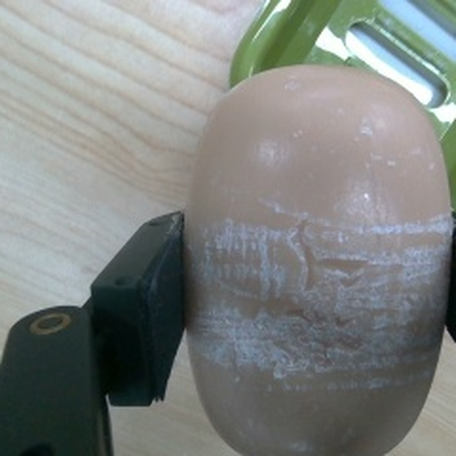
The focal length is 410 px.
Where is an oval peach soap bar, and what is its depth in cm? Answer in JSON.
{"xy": [318, 251], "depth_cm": 7.4}
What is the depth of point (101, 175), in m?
0.159
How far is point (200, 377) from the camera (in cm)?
8.7
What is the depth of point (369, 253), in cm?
7.5
